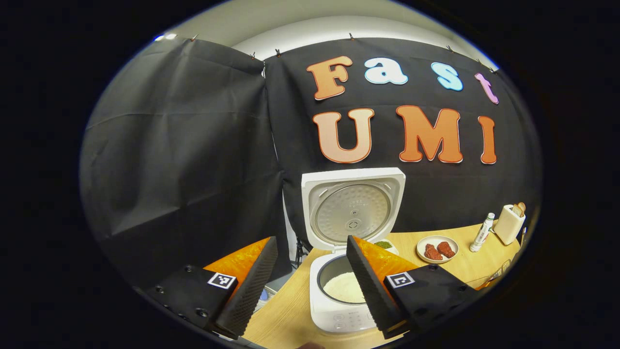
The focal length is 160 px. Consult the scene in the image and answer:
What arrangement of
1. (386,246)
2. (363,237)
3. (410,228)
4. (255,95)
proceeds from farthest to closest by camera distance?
(255,95) > (410,228) > (386,246) > (363,237)

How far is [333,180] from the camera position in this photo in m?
0.312

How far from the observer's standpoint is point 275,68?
89.0cm

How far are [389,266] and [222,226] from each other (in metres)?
0.715

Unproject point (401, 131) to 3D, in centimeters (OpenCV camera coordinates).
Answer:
(44.3, -24.7, 63.0)

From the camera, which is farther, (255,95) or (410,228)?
(255,95)

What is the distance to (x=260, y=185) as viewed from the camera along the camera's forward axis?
2.859 ft

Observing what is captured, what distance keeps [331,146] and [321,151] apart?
74 millimetres

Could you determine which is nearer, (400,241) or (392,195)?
(392,195)

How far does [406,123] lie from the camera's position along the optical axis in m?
0.605

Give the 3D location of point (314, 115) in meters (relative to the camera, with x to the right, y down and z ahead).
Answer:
(0.027, -0.414, 0.855)

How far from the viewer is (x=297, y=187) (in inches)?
41.05

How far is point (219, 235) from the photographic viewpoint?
571 millimetres

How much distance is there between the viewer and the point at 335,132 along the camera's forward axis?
0.811 meters

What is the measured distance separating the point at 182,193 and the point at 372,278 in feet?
1.982

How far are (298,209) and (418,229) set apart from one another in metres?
0.814

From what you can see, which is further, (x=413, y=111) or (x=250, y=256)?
(x=413, y=111)

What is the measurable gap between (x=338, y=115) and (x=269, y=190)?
2.143 ft

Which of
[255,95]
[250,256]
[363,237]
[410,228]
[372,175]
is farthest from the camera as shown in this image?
[255,95]

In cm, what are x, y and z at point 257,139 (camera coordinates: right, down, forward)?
(-31.0, -24.7, 86.1)

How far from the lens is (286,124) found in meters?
0.960

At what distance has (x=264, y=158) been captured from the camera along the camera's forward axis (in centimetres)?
91.6

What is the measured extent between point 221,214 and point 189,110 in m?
0.542
